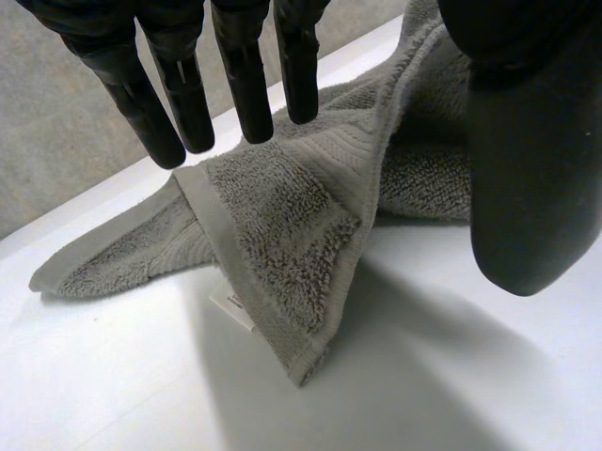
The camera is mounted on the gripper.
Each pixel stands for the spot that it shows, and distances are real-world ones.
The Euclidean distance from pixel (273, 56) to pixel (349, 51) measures 0.14 metres.
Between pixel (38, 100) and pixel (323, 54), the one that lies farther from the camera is pixel (323, 54).
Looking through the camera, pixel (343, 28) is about 0.69 metres away.
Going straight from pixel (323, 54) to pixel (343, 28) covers 0.06 metres.
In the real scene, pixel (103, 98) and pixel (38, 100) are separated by 0.09 metres, point to point.
